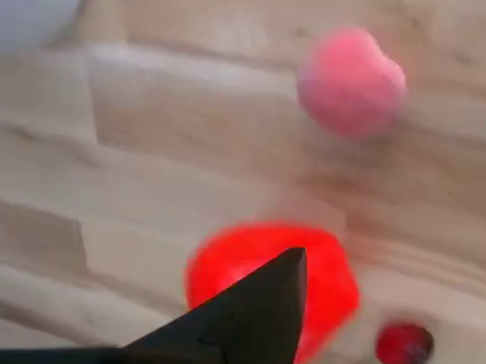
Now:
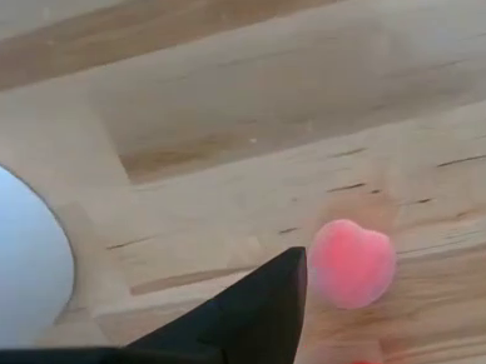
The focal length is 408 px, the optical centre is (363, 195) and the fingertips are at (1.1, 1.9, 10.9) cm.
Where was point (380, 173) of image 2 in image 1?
[429, 3]
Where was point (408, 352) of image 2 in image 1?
[373, 243]
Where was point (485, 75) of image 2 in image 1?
out of view
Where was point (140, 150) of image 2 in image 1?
out of view
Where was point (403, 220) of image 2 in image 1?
[431, 73]
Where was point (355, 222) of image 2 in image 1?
[376, 40]
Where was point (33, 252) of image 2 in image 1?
out of view
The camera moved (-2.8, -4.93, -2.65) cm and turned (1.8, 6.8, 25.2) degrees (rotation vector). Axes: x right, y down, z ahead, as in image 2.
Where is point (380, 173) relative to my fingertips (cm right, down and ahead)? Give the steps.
In image 1: (429, 3)
Lens distortion: small
Corrected for the turn = (429, 3) rotated by (-1.8, -6.8, -25.2) degrees = (297, 19)
Parallax in y = 19 - 173 = -154 px
Pixels from centre = 19 - 195 = -176 px
Depth = (focal length * move down - pixels from centre * move ahead) / parallax = (408 * (-4.93) - (-176) * (-2.65)) / (-154) = (-2011.44 - 466.4) / (-154) = -2477.84 / (-154) = 16.1 cm
Right of the camera = (x - centre x) * depth / focal length = (380 - 363) * 16.1 / 408 = 0.7 cm
Down from the camera = (y - centre y) * depth / focal length = (173 - 195) * 16.1 / 408 = -0.9 cm
From the fingertips = (right, down, depth) - fingertips = (0.7, -0.9, 16.1) - (1.1, 1.9, 10.9) = (-0.4, -2.8, 5.2) cm
Between the fingers? no
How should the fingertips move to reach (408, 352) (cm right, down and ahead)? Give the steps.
In image 1: (373, 243)
Lens distortion: small
Corrected for the turn = (373, 243) rotated by (-1.8, -6.8, -25.2) degrees = (348, 257)
Parallax in y = 257 - 352 = -95 px
Pixels from centre = 257 - 195 = 62 px
Depth = (focal length * move down - pixels from centre * move ahead) / parallax = (408 * (-4.93) - 62 * (-2.65)) / (-95) = (-2011.44 - (-164.3)) / (-95) = -1847.14 / (-95) = 19.4 cm
Right of the camera = (x - centre x) * depth / focal length = (408 - 363) * 19.4 / 408 = 2.1 cm
Down from the camera = (y - centre y) * depth / focal length = (352 - 195) * 19.4 / 408 = 7.5 cm
From the fingertips = (right, down, depth) - fingertips = (2.1, 7.5, 19.4) - (1.1, 1.9, 10.9) = (1.0, 5.6, 8.5) cm
Between the fingers? no
